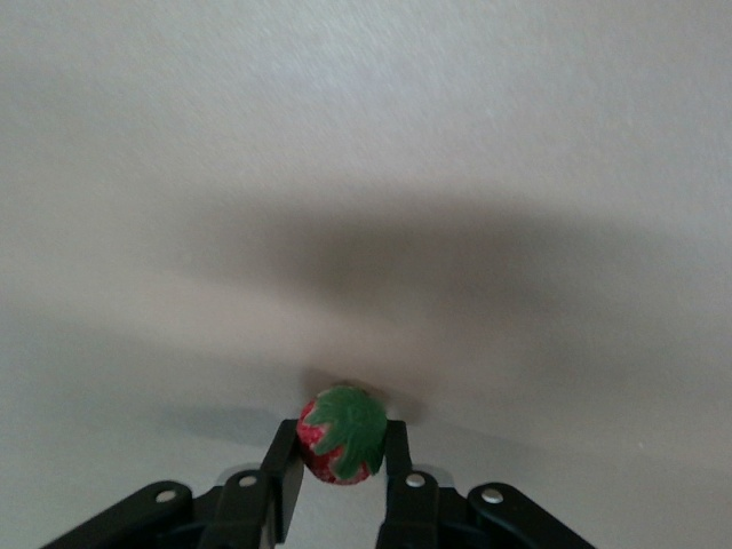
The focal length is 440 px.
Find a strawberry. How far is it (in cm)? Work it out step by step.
Position in the image: (341, 437)
Opposite edges: (334, 484), (347, 384)
Apparent size = √((347 - 334)² + (484 - 384)²) = 101 px
Actual size ≈ 3.1 cm
Depth = focal length × actual size / apparent size = 440 × 3.1 / 101 = 13.5 cm
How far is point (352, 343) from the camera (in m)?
0.151
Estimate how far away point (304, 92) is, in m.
0.129
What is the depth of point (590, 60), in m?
0.121
